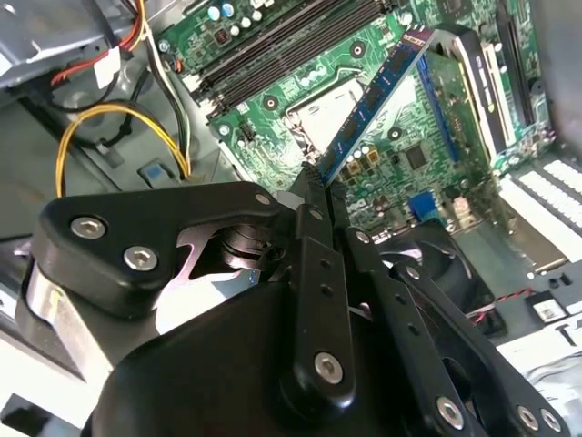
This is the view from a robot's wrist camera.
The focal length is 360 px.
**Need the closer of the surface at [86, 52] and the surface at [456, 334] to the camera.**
the surface at [456, 334]

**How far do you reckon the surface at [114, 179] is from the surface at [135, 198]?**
26.1 centimeters

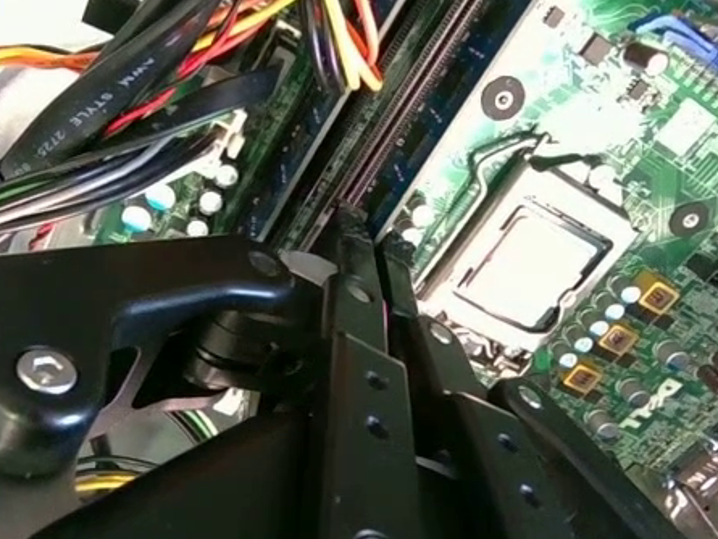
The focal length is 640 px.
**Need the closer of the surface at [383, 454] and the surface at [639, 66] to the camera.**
the surface at [383, 454]

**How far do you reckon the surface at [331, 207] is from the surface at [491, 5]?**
6.4 centimeters

